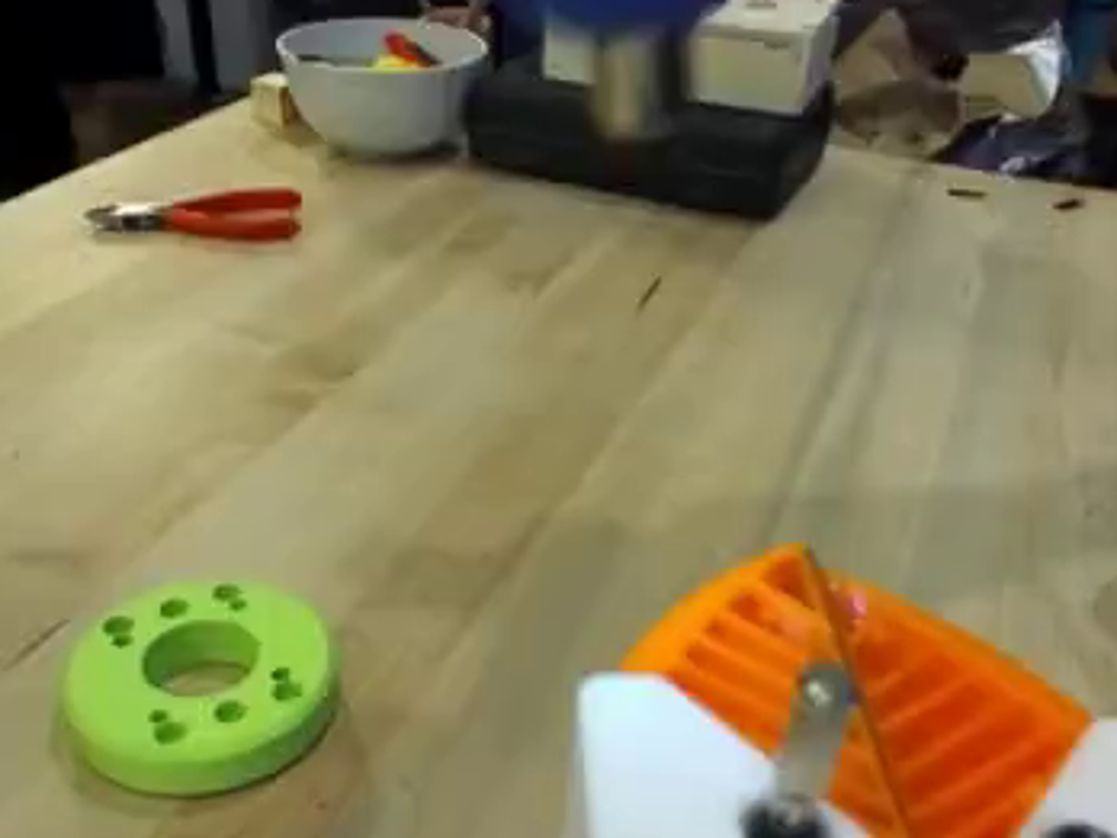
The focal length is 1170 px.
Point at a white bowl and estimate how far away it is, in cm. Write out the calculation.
Position in the image: (373, 72)
Endpoints: (290, 88), (467, 88)
Apparent span = 467 − 290 = 177 px
True span ≈ 12.3 cm
Distance from the camera = focal length × true span / apparent span = 1170 × 12.3 / 177 = 81.3 cm
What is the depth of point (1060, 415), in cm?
58.7
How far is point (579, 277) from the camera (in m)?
0.699
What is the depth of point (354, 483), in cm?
50.9
